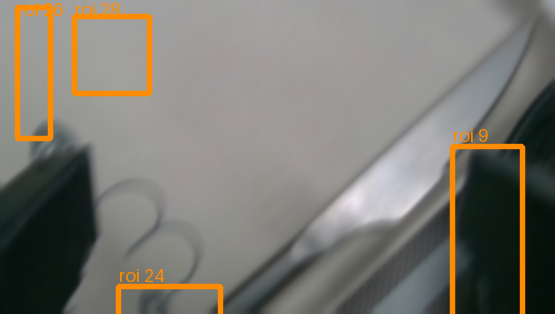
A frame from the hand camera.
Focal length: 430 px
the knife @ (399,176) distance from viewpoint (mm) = 166
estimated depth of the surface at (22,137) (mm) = 172
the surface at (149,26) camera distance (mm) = 184
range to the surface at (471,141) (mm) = 169
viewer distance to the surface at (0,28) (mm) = 183
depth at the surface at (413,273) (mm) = 162
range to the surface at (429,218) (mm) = 160
